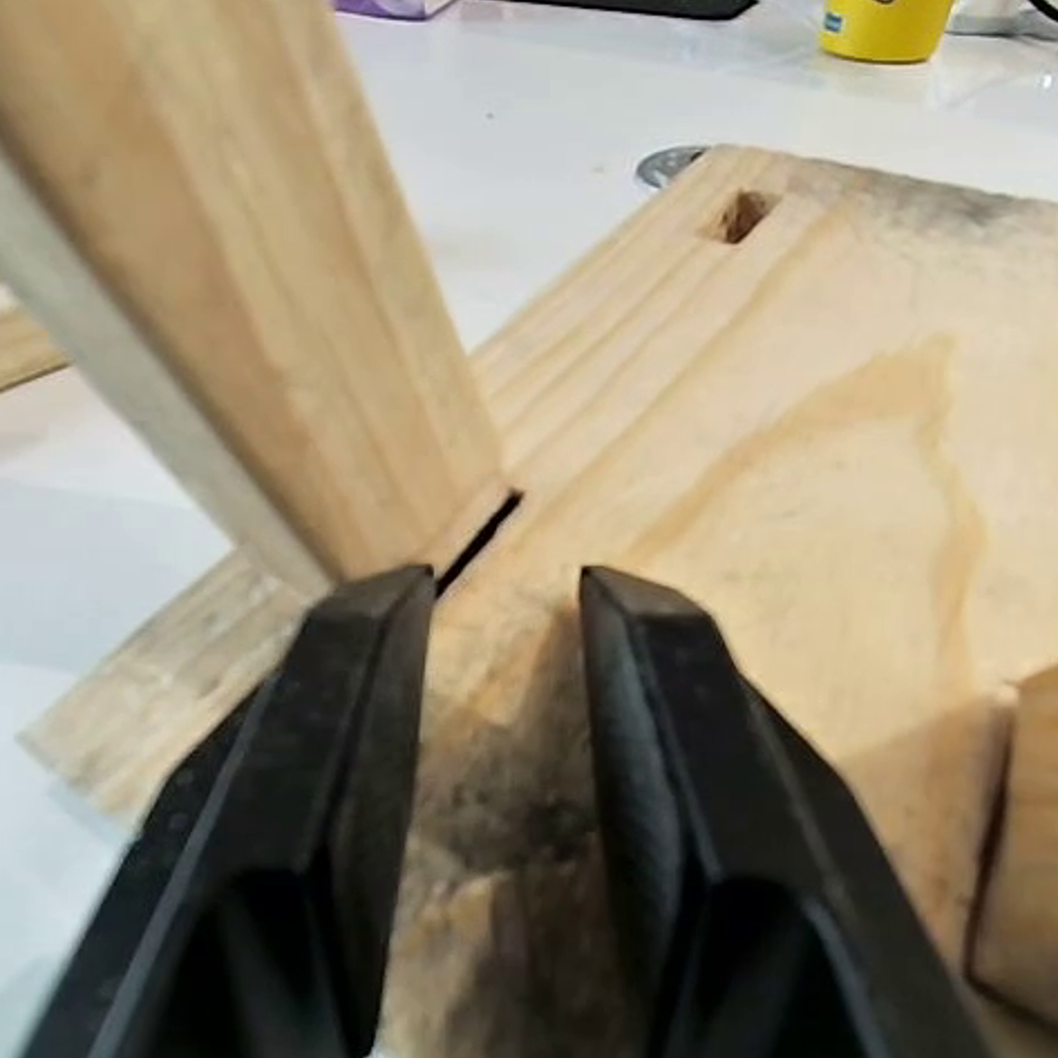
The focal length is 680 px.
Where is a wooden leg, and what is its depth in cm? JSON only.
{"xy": [162, 168], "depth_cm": 6.9}
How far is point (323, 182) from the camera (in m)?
0.084
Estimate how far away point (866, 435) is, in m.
0.126
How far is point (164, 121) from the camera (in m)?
0.068
